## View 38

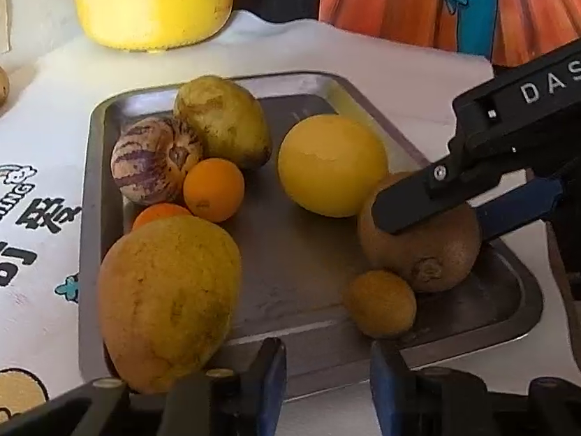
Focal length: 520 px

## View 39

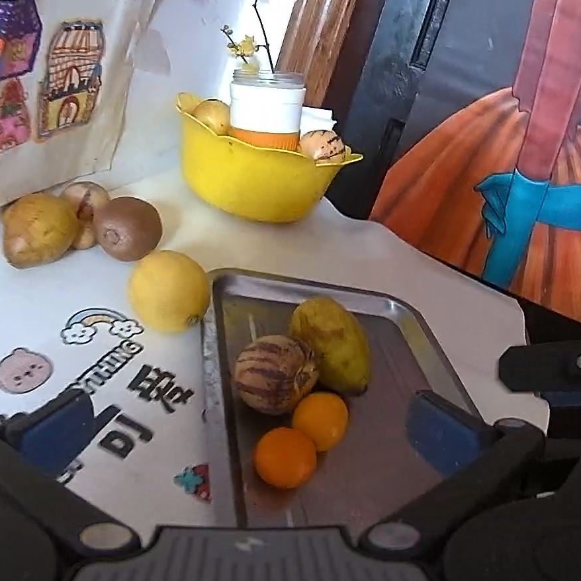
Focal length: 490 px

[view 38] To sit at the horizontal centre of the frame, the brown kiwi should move left.
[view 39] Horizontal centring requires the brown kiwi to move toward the right.
